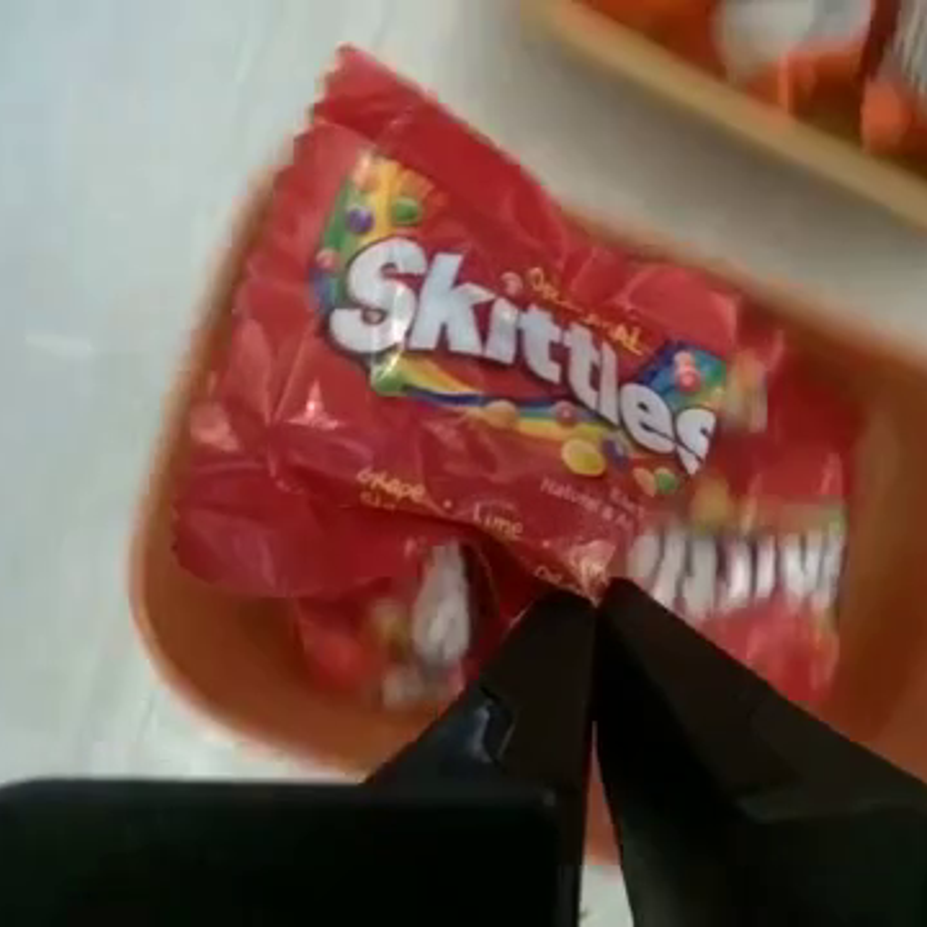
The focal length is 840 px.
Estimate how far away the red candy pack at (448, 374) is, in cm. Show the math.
Real size ~ 4.8 cm
Edge pixels: (365, 505), (555, 207)
Apparent size = sqrt((555 - 365)**2 + (505 - 207)**2) = 353 px
Depth = focal length * real size / apparent size = 840 * 4.8 / 353 = 11.4 cm
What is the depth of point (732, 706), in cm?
6.9
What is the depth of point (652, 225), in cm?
18.4
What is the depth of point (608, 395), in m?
0.110
